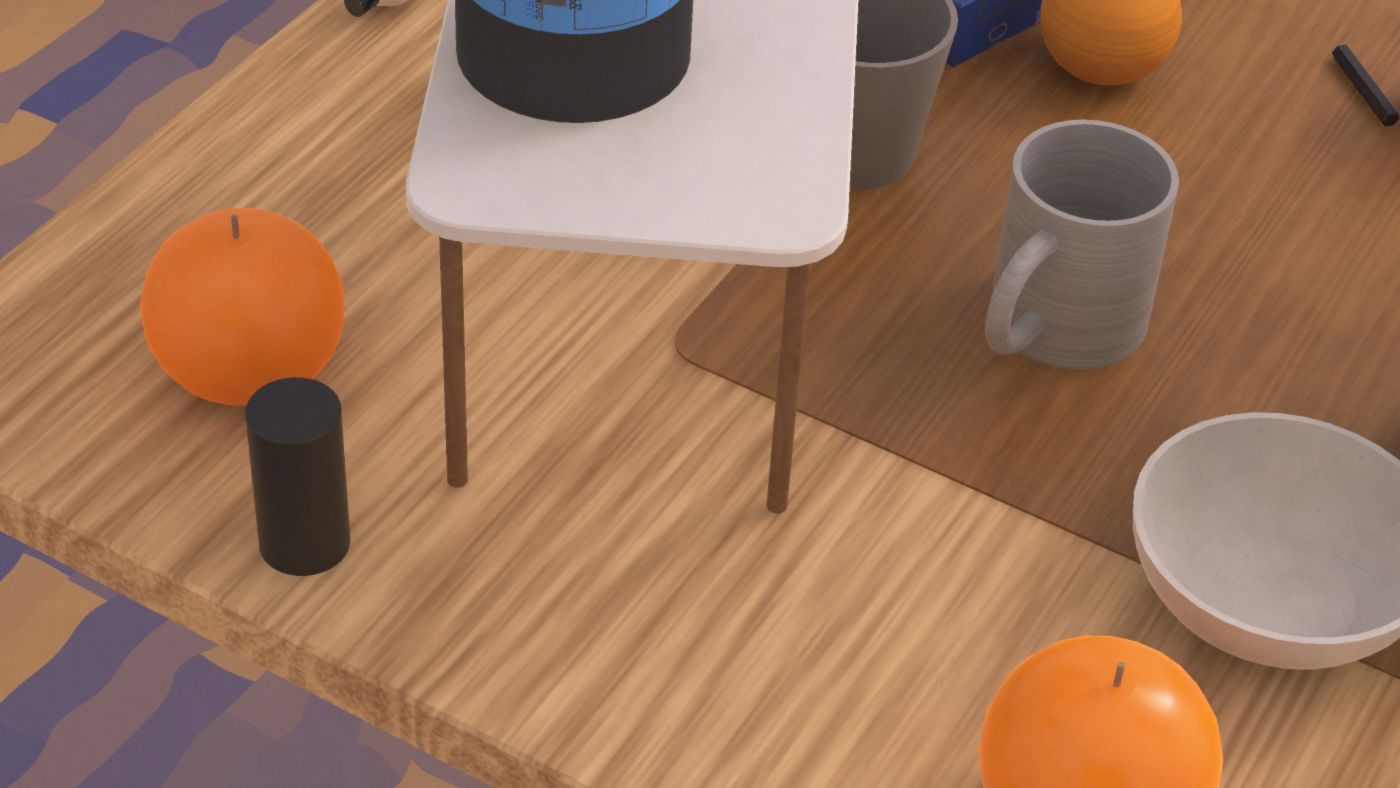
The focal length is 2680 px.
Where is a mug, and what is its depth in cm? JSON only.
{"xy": [1077, 263], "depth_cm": 107.2}
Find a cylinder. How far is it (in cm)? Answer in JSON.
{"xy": [298, 475], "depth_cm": 97.5}
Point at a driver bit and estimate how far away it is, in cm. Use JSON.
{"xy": [1365, 85], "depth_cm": 124.8}
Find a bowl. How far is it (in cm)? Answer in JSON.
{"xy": [1274, 538], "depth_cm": 104.2}
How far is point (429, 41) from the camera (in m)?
1.255
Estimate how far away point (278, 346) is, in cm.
103.4
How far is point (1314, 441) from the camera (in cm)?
103.7
